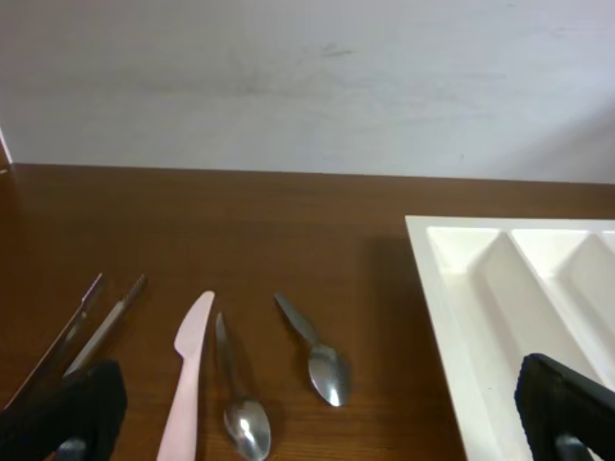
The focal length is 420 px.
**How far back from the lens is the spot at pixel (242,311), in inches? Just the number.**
14.3

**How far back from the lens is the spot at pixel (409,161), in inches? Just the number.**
23.6

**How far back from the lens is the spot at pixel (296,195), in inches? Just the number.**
22.1

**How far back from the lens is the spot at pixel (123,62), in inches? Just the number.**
22.5

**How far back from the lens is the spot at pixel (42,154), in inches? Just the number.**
25.8

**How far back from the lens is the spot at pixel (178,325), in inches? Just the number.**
13.8

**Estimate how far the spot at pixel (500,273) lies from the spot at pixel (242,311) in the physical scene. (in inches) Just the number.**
9.3

